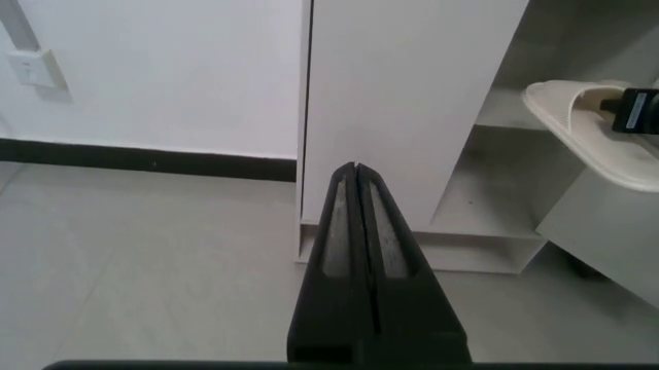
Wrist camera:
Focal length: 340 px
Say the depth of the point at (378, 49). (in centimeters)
32.8 centimeters
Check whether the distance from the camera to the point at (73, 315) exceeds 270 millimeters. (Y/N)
Y
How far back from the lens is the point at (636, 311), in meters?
0.577 meters
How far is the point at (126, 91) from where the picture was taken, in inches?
22.9 inches
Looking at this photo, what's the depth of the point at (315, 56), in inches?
13.0 inches
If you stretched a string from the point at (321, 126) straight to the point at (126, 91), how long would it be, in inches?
16.1 inches
